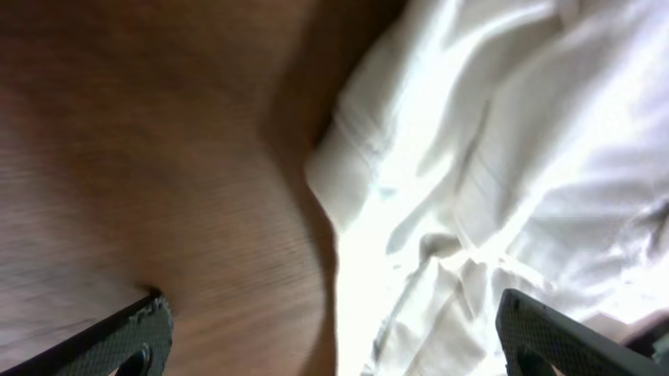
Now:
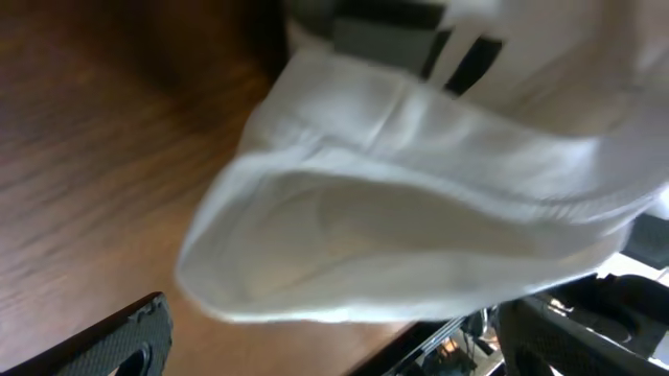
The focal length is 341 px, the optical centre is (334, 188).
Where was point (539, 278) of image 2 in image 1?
moved
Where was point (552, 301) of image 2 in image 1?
out of view
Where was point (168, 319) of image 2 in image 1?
on the gripper
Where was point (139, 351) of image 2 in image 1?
on the gripper
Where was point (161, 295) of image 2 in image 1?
on the gripper
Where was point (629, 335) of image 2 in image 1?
out of view
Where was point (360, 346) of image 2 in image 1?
out of view
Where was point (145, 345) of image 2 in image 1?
on the gripper
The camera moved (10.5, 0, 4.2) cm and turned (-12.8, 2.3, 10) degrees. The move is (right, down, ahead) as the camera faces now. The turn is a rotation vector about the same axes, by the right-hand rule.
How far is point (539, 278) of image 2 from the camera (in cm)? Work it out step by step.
Same point in image 1: it moved, so can't triangulate
Estimated depth ≈ 9.1 cm
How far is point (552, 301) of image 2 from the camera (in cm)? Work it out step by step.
Same point in image 1: out of view, so can't triangulate
Estimated depth ≈ 45.6 cm
